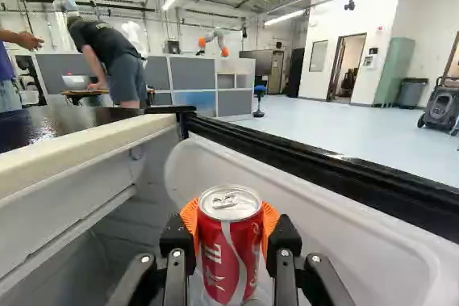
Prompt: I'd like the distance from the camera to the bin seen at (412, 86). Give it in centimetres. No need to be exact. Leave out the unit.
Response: 557

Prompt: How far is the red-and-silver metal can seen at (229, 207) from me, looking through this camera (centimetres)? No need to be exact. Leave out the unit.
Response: 17

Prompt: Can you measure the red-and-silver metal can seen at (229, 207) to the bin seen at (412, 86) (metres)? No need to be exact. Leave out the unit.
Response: 7.99

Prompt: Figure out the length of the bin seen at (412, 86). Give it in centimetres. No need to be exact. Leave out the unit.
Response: 82

